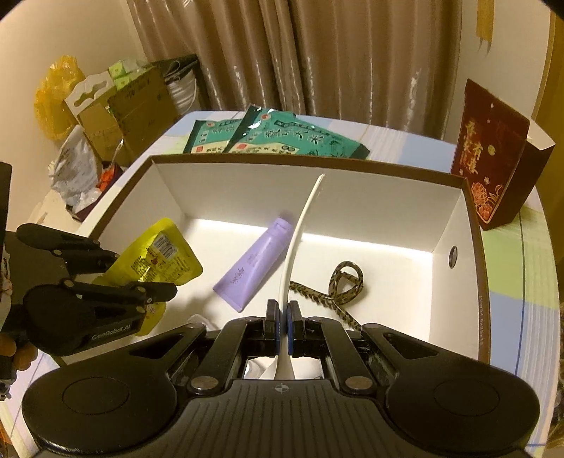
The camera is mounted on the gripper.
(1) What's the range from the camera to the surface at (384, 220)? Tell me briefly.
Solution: Estimated at 10.3 in.
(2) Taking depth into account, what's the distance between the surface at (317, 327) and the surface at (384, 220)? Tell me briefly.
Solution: Just about 7.8 in.
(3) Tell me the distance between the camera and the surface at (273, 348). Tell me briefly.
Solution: The camera is 3.7 in from the surface at (273, 348).
